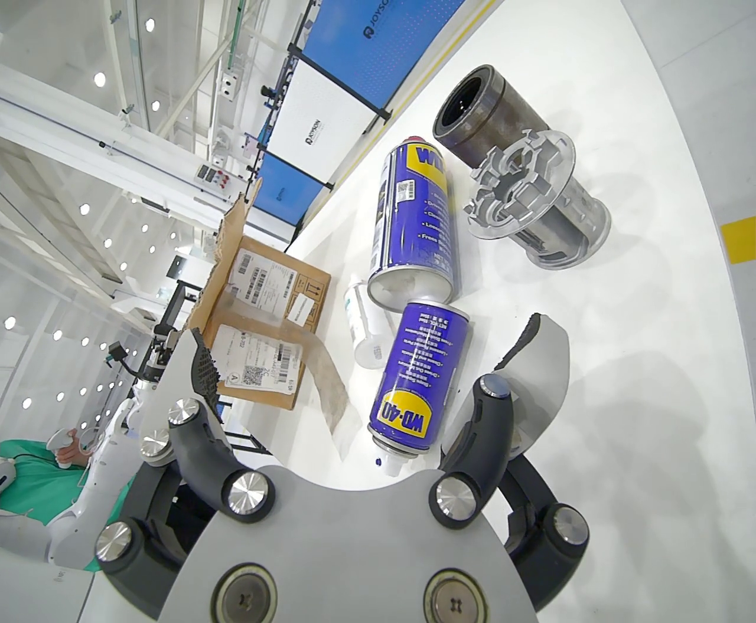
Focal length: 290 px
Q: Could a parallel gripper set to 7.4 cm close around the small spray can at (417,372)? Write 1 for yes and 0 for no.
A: 1
